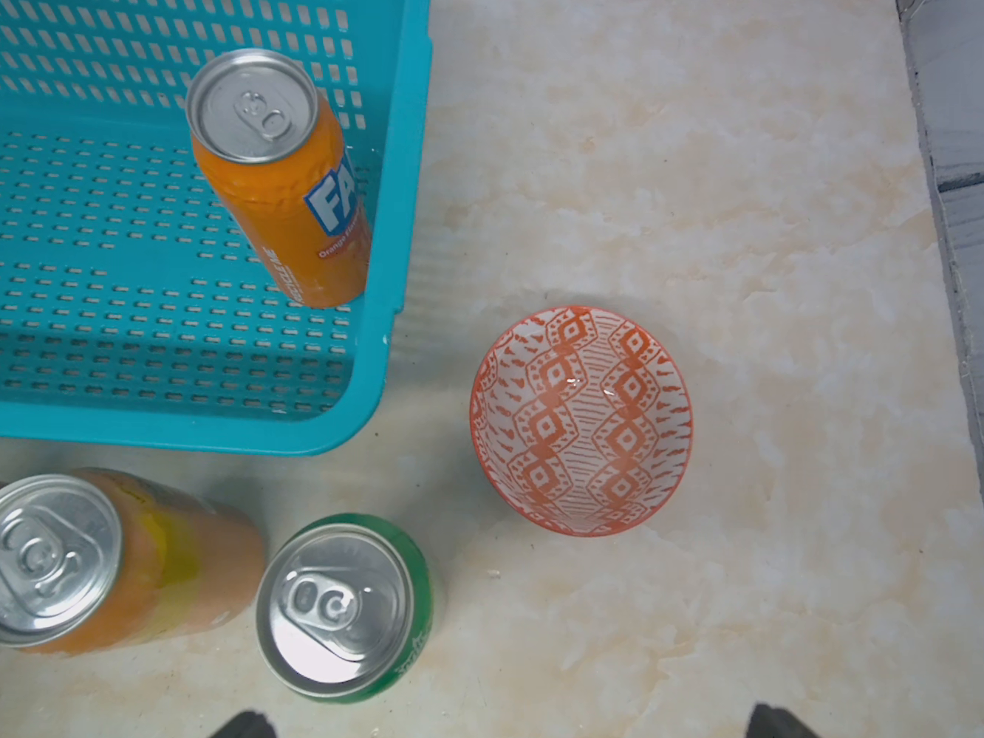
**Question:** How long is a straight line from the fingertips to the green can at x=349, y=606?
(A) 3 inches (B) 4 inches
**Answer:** (B) 4 inches

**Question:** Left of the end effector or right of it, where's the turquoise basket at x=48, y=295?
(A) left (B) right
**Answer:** (A) left

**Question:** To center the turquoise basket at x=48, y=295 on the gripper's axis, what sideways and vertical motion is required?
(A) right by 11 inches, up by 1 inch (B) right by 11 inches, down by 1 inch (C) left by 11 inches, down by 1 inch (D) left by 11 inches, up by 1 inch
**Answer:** (D) left by 11 inches, up by 1 inch

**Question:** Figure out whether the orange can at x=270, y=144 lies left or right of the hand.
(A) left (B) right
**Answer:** (A) left

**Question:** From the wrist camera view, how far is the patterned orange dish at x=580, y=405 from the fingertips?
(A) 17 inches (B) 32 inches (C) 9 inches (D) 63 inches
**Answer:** (C) 9 inches

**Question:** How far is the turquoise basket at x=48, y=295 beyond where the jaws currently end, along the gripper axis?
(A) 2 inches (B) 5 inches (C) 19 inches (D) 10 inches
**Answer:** (D) 10 inches

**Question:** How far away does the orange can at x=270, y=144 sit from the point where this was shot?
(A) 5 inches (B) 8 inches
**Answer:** (B) 8 inches

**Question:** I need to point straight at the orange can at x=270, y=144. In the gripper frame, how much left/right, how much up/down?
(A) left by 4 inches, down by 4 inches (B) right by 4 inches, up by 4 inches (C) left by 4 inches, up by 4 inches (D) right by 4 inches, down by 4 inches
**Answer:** (C) left by 4 inches, up by 4 inches

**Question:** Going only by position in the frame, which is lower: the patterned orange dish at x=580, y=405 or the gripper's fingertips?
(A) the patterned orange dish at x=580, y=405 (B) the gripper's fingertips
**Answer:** (B) the gripper's fingertips

